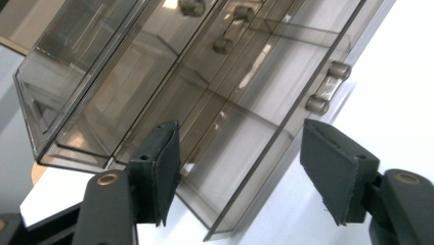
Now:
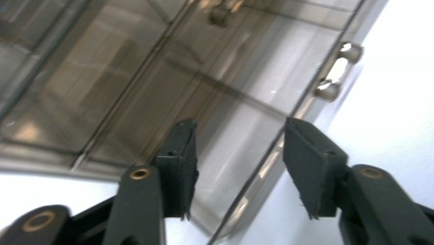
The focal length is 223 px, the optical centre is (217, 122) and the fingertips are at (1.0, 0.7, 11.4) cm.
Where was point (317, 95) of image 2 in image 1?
[309, 109]
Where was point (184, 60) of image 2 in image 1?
[195, 80]
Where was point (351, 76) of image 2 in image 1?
[343, 92]
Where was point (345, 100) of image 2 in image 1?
[338, 114]
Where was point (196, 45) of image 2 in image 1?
[202, 69]
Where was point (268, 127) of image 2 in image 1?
[269, 138]
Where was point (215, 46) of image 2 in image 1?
[220, 68]
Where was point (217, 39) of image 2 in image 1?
[222, 63]
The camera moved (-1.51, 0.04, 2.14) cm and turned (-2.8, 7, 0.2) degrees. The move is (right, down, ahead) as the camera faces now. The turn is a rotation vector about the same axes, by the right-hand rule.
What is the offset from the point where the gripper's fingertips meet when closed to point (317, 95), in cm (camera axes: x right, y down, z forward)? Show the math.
In image 1: (309, 109)
Lens distortion: small
Without the rotation = (309, 109) rotated by (2.8, -7, -0.2) degrees = (279, 99)
Shift in x = 279 − 317 = -38 px
Pixels from centre = 279 − 217 = 62 px
Depth = (focal length × move right − pixels from centre × move ahead) / shift = (223 × (-1.51) − 62 × 2.14) / (-38) = (-336.73 − 132.68) / (-38) = -469.41 / (-38) = 12.4 cm
Right of the camera = (x − centre x) × depth / focal length = (317 − 217) × 12.4 / 223 = 5.6 cm
Down from the camera = (y − centre y) × depth / focal length = (95 − 122) × 12.4 / 223 = -1.5 cm
From the fingertips = (right, down, depth) − fingertips = (5.6, -1.5, 12.4) − (1.0, 0.7, 11.4) = (4.6, -2.2, 1.0) cm
If I closed now, would that point be between the fingertips? no
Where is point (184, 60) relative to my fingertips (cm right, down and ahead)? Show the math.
In image 1: (195, 80)
Lens distortion: small
Without the rotation = (195, 80) rotated by (2.8, -7, -0.2) degrees = (166, 68)
Shift in x = 166 − 184 = -18 px
Pixels from centre = 166 − 217 = -51 px
Depth = (focal length × move right − pixels from centre × move ahead) / shift = (223 × (-1.51) − (-51) × 2.14) / (-18) = (-336.73 − (-109.14)) / (-18) = -227.59 / (-18) = 12.6 cm
Right of the camera = (x − centre x) × depth / focal length = (184 − 217) × 12.6 / 223 = -1.9 cm
Down from the camera = (y − centre y) × depth / focal length = (60 − 122) × 12.6 / 223 = -3.5 cm
From the fingertips = (right, down, depth) − fingertips = (-1.9, -3.5, 12.6) − (1.0, 0.7, 11.4) = (-2.9, -4.2, 1.2) cm
If I closed now, would that point be between the fingertips? no
